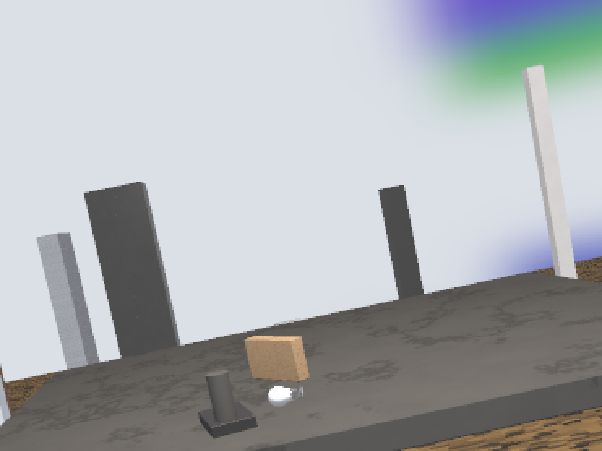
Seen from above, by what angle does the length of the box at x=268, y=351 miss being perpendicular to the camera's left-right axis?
41°

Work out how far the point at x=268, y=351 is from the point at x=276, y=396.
5.3 inches

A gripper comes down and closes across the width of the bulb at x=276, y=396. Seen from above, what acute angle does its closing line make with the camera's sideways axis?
87°

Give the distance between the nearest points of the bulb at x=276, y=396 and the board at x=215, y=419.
1.0 inches

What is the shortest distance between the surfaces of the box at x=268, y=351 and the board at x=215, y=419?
4.0 inches

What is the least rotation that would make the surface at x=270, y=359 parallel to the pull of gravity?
0°

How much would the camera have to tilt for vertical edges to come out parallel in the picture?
2°

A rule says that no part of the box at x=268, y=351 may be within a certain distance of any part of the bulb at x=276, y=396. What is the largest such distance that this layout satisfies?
3.2 inches

